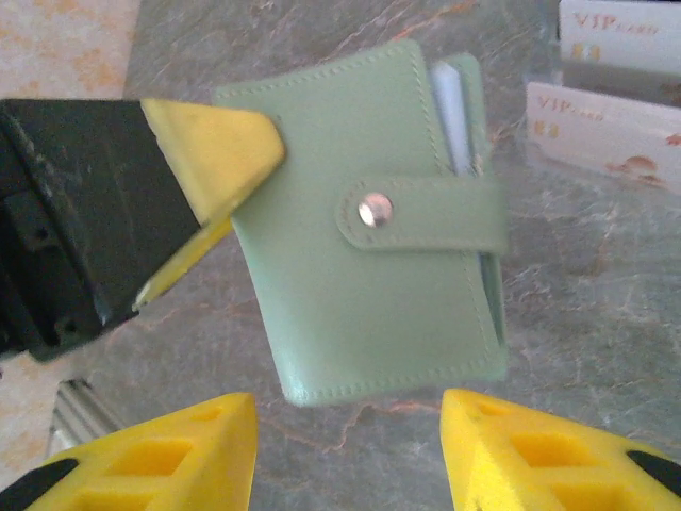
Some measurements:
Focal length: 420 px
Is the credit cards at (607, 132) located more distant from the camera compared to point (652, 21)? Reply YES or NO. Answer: YES
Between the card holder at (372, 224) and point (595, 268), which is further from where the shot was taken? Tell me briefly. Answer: Looking at point (595, 268) and the card holder at (372, 224), the one further back is point (595, 268).
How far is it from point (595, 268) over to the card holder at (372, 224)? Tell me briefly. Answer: As the crow flies, point (595, 268) to the card holder at (372, 224) is 16.2 centimetres.
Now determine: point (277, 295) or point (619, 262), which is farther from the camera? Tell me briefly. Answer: Between point (277, 295) and point (619, 262), the greater distance from the camera belongs to point (619, 262).
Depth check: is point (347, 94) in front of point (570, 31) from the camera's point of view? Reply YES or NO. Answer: YES
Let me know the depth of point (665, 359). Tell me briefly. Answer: From the viewpoint of this photo, point (665, 359) is 19.8 centimetres away.
